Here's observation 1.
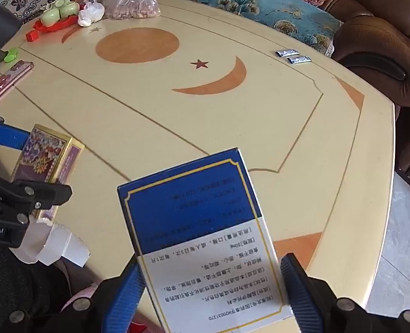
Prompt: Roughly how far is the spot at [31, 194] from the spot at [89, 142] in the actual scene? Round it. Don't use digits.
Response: Twenty-three centimetres.

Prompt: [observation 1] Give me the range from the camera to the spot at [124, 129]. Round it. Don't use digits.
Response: Thirty-six centimetres.

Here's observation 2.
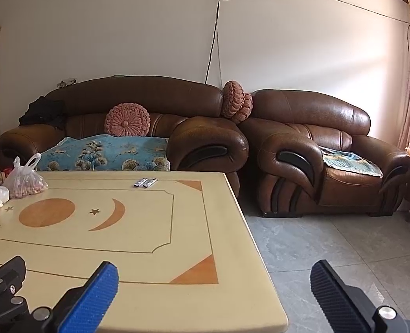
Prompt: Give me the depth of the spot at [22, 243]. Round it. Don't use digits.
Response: Forty-nine centimetres.

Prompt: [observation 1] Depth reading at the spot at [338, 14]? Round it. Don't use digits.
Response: One hundred nine centimetres.

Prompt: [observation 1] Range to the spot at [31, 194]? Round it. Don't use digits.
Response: Twelve centimetres.

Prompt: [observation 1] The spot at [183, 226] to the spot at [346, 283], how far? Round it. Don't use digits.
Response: Twenty-eight centimetres.

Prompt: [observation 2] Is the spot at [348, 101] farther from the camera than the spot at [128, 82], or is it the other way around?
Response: The spot at [348, 101].

